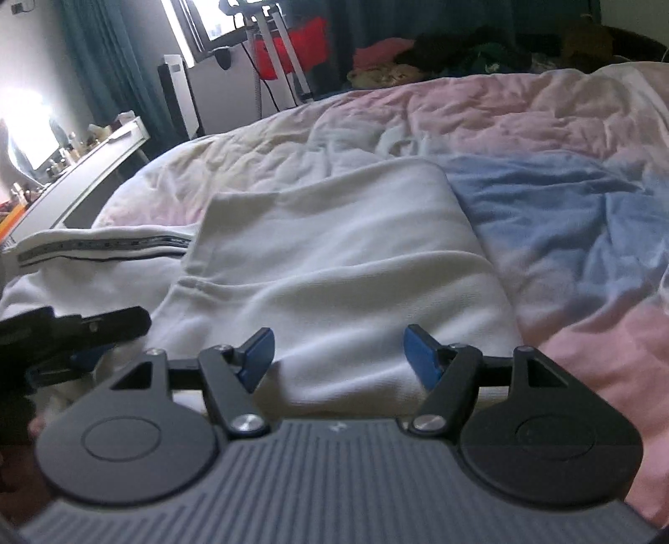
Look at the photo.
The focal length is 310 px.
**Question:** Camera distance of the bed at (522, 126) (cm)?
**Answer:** about 35.4 cm

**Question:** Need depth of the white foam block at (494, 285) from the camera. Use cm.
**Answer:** I'd need a view that shows the white foam block, and this one doesn't.

